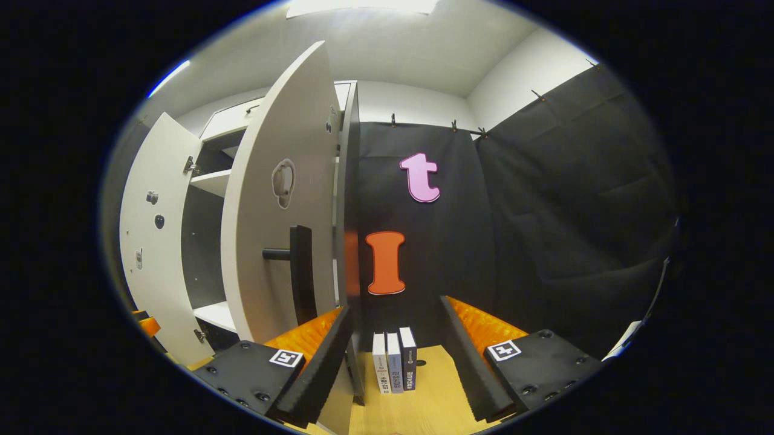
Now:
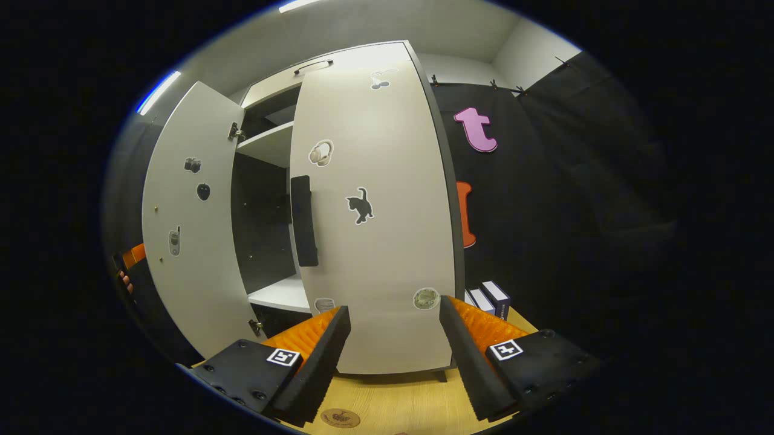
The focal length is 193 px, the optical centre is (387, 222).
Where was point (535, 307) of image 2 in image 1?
hidden
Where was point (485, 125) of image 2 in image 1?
[431, 173]
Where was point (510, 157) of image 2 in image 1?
[451, 207]
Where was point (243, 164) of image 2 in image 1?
[194, 197]
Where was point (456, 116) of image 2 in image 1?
[402, 163]
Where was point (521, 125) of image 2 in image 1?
[472, 172]
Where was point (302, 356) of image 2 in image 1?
on the gripper
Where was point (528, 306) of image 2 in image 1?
hidden
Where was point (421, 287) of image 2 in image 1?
hidden
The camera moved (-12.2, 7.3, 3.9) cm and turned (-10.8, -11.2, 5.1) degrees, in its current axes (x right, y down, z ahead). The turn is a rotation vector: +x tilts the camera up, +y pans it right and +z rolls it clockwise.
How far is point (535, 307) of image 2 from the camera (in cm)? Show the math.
Same point in image 1: hidden, so can't triangulate
Estimated depth ≈ 74.6 cm
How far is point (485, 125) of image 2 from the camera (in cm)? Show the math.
Same point in image 1: (431, 173)
Lens distortion: too large to triangulate
Estimated depth ≈ 73.9 cm
